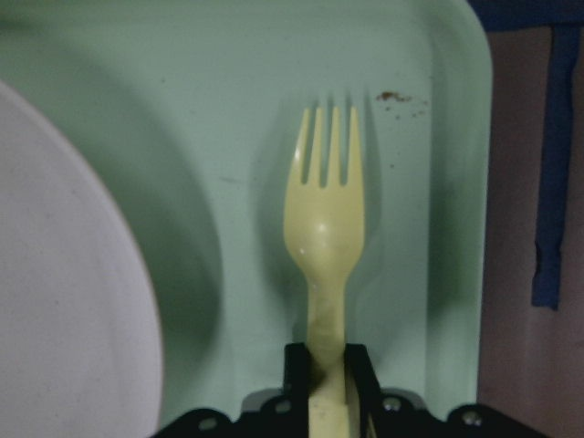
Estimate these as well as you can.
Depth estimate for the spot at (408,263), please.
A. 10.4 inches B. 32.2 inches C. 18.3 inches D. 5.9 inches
D

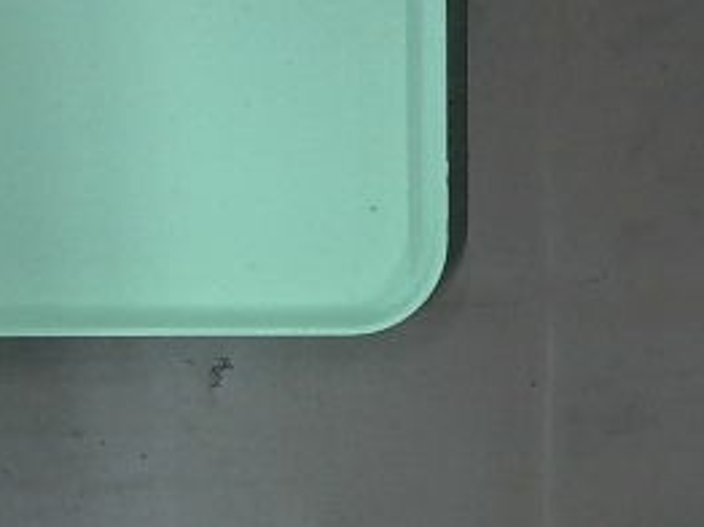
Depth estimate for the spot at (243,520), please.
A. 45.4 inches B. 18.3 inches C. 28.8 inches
B

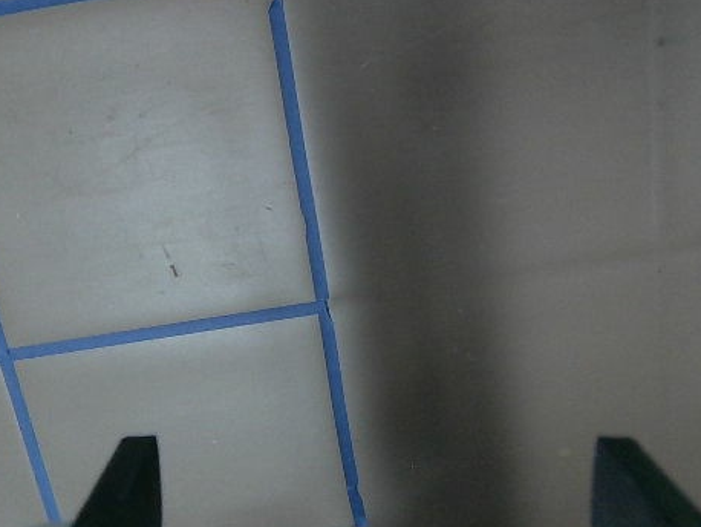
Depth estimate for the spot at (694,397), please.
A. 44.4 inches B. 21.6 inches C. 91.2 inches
B

